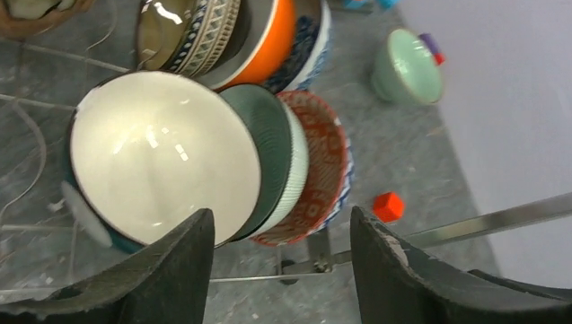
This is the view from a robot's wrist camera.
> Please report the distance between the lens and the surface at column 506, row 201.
It's roughly 63.6 centimeters from the lens.
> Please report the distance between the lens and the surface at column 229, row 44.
It's roughly 29.0 centimeters from the lens.
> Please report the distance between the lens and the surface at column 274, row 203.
It's roughly 23.9 centimeters from the lens.
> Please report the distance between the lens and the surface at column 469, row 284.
It's roughly 7.7 centimeters from the lens.
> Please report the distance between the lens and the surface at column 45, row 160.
It's roughly 28.1 centimeters from the lens.
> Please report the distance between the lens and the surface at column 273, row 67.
It's roughly 29.7 centimeters from the lens.
